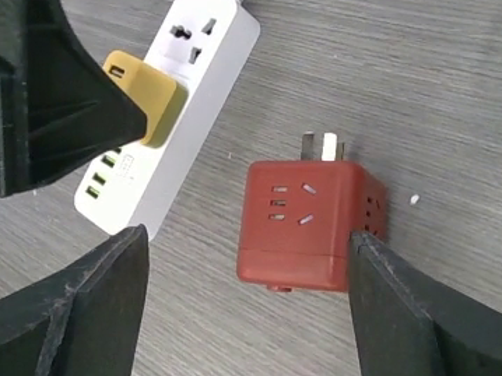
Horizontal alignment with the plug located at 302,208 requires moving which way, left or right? right
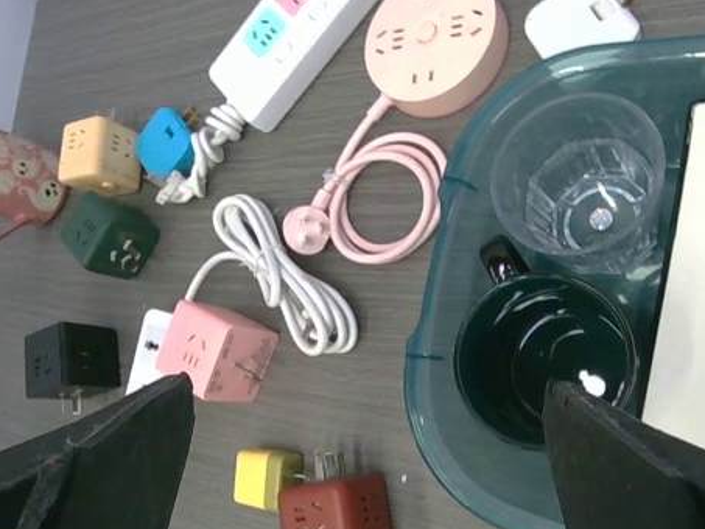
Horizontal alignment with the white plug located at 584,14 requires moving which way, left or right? right
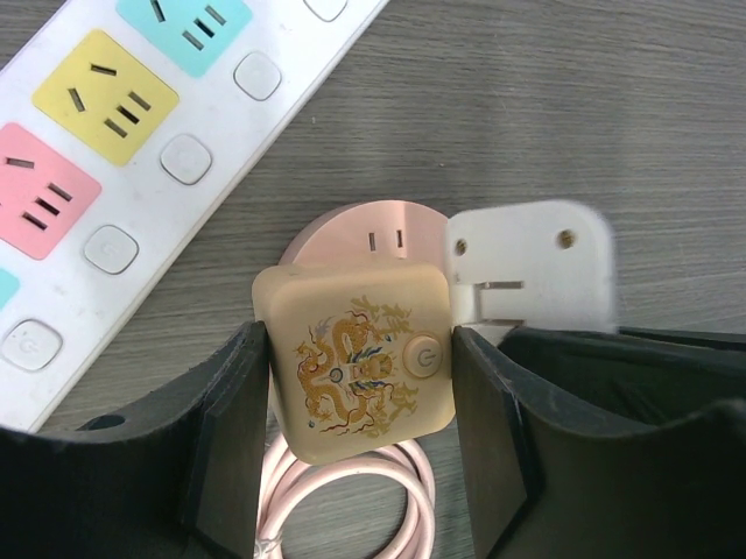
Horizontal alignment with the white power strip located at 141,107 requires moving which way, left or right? left
